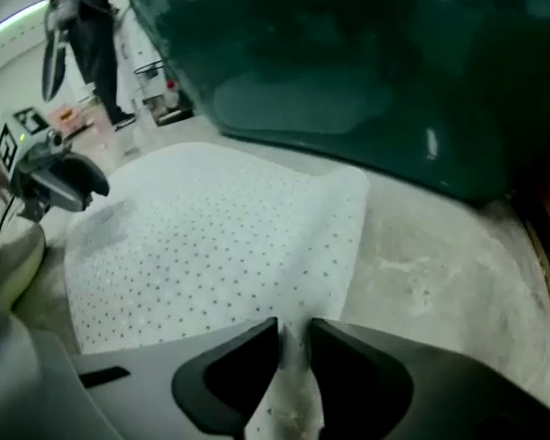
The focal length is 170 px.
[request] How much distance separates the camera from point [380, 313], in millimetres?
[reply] 130 mm
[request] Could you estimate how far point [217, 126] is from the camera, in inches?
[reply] 17.2 in
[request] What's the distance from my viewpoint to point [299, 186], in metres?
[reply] 0.257 m
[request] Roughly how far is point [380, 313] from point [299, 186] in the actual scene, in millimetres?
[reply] 196 mm
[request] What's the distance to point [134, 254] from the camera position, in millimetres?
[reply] 184 mm
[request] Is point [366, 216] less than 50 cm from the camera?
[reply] yes
